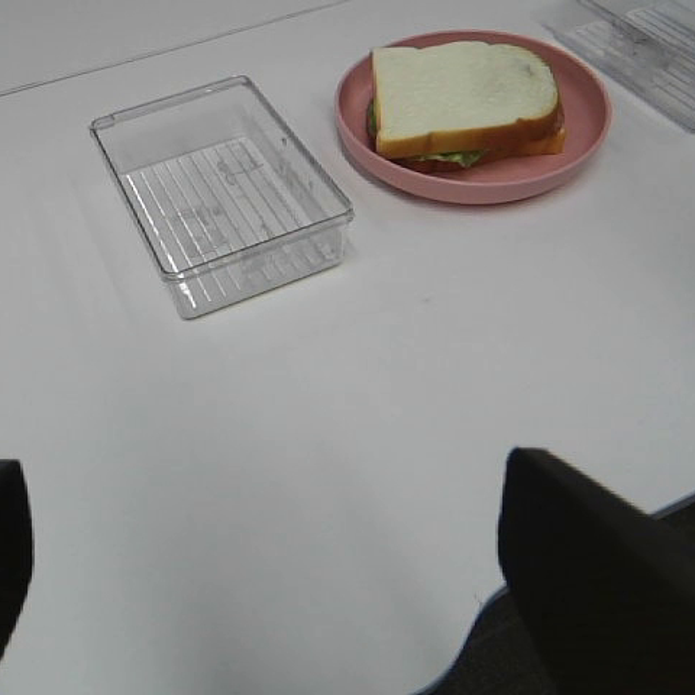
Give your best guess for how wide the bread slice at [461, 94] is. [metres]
Measured across, the bread slice at [461, 94] comes to 0.133 m.

